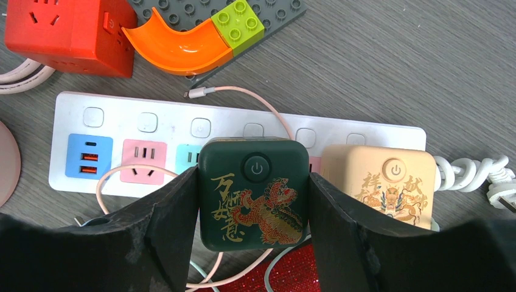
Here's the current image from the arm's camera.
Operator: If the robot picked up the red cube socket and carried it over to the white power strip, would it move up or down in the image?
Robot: down
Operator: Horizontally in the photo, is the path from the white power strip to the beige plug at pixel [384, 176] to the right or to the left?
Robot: right
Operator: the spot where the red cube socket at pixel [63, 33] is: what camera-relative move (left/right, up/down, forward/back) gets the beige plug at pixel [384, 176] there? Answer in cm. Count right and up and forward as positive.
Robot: -20.5, 9.3, 1.9
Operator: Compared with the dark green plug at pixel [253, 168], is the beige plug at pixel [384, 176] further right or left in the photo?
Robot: right
